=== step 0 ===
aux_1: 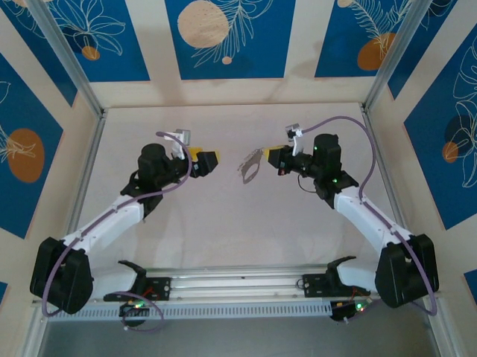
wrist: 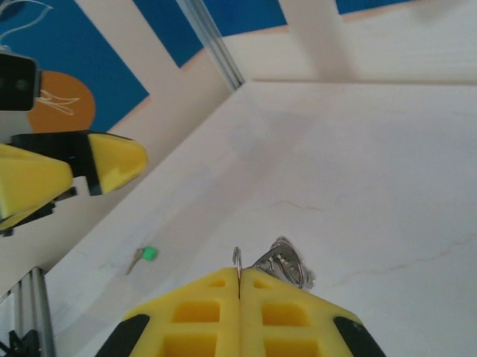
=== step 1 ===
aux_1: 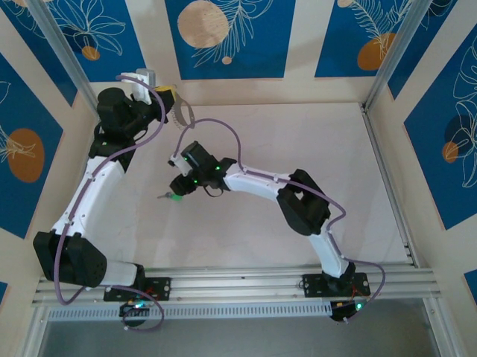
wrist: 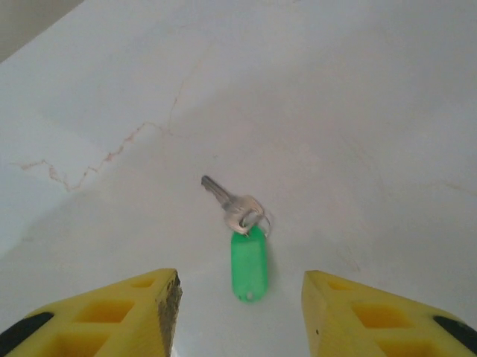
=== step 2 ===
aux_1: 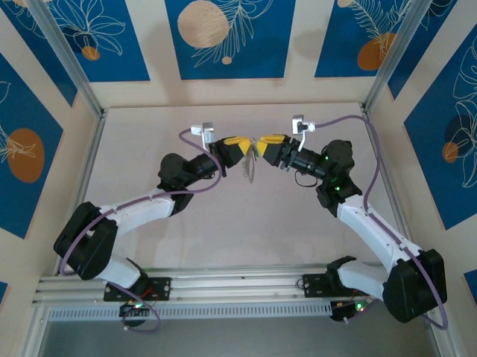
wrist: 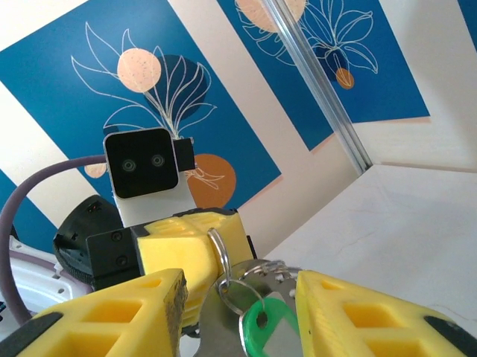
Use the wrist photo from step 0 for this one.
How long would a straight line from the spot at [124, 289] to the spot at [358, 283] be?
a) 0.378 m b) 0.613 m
a
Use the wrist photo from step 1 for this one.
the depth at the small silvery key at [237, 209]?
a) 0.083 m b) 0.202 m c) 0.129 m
b
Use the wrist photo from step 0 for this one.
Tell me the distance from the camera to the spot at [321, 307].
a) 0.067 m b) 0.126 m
a
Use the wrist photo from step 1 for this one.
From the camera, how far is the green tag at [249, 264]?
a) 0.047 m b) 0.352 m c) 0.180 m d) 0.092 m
c
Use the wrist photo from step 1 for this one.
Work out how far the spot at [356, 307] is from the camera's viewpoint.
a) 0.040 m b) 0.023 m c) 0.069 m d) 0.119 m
c
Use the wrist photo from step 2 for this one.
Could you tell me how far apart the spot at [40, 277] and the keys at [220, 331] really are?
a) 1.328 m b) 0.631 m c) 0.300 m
c
